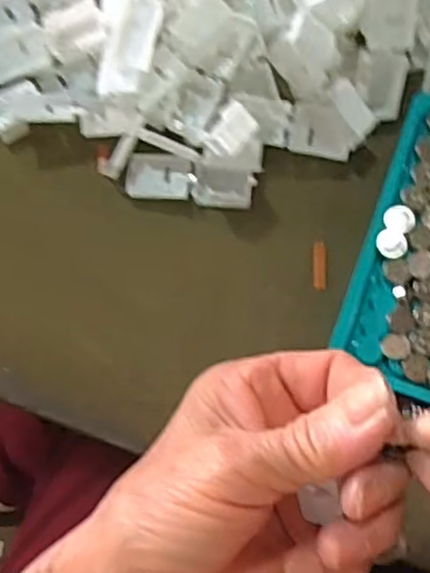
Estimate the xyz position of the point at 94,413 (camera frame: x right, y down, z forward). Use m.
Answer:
(-0.054, 0.057, 0.294)

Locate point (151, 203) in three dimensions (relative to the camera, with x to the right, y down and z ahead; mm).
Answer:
(-30, -37, 319)

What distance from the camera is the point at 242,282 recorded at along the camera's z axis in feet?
1.02

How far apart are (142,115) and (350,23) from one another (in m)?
0.10

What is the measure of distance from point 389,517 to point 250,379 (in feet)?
0.21

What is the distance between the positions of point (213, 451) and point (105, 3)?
210mm

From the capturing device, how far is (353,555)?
7.84 inches

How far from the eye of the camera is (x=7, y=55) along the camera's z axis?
1.053 ft

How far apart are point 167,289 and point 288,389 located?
98 millimetres

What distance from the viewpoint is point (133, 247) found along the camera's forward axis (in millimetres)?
314

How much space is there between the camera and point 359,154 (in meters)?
0.33

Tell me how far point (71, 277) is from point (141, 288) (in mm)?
33

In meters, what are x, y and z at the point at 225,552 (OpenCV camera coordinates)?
(0.003, 0.082, 0.199)

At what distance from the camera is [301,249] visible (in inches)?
12.49

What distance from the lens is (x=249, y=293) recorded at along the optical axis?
310mm

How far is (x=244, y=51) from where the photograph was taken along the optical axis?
32.0 cm

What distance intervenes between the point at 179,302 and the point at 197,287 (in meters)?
0.01

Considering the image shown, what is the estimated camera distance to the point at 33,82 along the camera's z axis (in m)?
0.32
